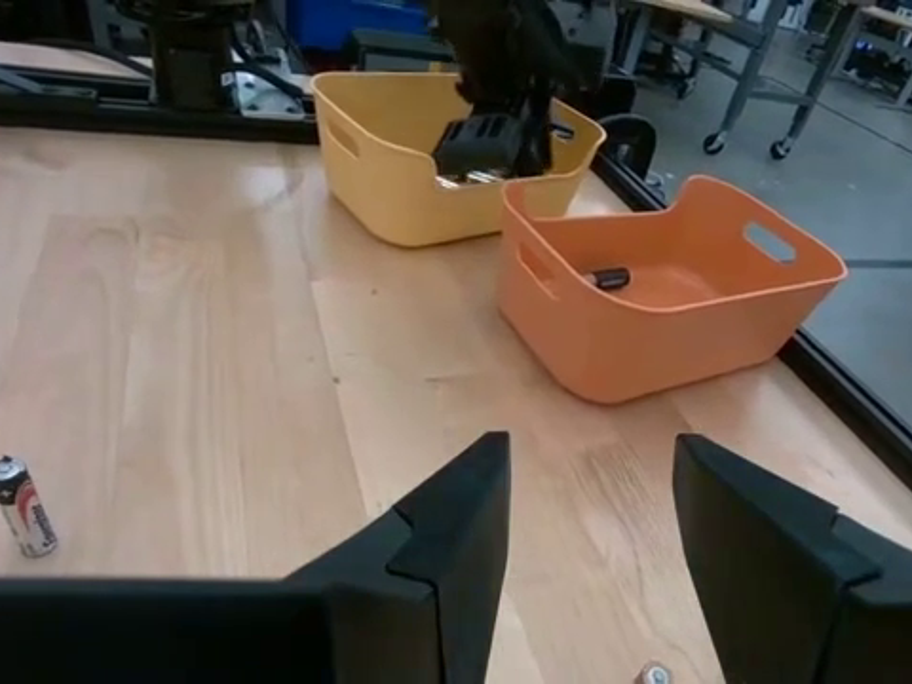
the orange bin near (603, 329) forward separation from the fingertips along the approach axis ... 20 cm.
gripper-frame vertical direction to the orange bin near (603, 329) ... Down.
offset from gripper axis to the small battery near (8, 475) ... Left: 18 cm, down: 5 cm.
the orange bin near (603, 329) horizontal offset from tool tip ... Right: 2 cm.
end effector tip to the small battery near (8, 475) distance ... 20 cm.
